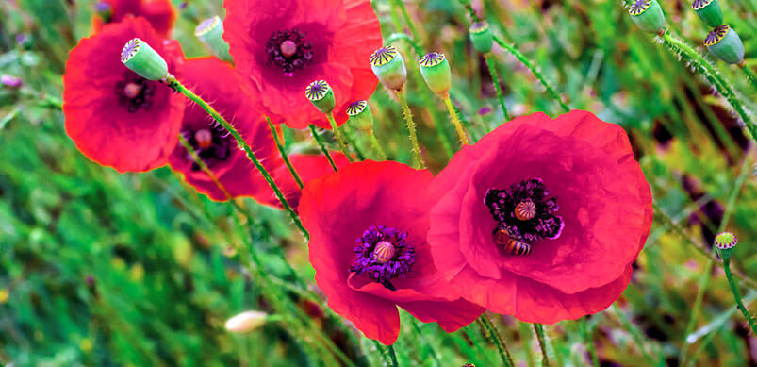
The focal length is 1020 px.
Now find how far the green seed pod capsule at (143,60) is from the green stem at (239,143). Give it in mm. Looks like 39 millimeters.
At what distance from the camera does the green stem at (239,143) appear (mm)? Roughly 322 millimeters from the viewpoint.
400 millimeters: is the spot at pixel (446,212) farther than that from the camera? no
